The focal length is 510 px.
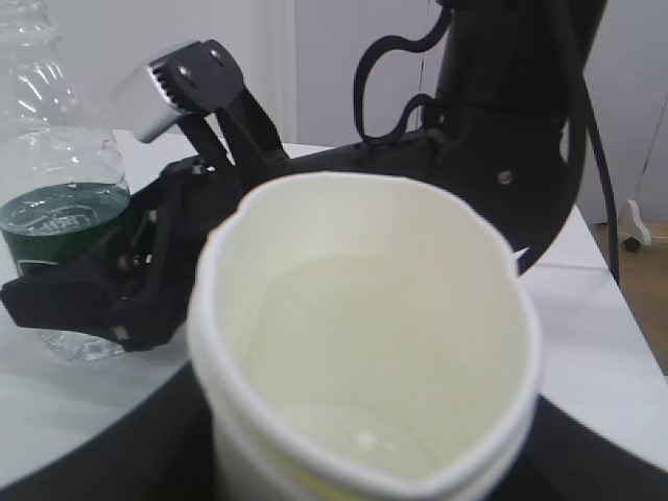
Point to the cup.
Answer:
[364, 344]

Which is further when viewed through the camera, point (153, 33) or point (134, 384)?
point (153, 33)

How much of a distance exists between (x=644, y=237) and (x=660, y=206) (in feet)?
0.445

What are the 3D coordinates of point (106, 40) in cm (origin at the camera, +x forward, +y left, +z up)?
(63.8, 27.9, 23.8)

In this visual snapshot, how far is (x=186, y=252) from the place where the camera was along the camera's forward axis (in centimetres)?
22.0

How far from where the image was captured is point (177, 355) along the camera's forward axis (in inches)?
11.15

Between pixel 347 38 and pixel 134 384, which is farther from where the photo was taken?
pixel 347 38

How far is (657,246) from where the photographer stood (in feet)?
5.569

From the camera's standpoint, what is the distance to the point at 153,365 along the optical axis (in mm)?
276

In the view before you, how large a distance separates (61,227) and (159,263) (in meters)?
0.041

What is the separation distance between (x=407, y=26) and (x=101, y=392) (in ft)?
3.852

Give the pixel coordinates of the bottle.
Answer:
(51, 156)

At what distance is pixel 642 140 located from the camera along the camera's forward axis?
1561mm

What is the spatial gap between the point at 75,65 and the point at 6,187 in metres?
0.504

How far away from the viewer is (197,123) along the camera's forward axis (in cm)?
21.4

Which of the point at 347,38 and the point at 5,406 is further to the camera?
the point at 347,38

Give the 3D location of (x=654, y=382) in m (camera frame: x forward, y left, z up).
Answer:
(0.272, -0.169, -0.078)

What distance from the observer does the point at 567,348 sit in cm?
29.5

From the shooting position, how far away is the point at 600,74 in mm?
1452
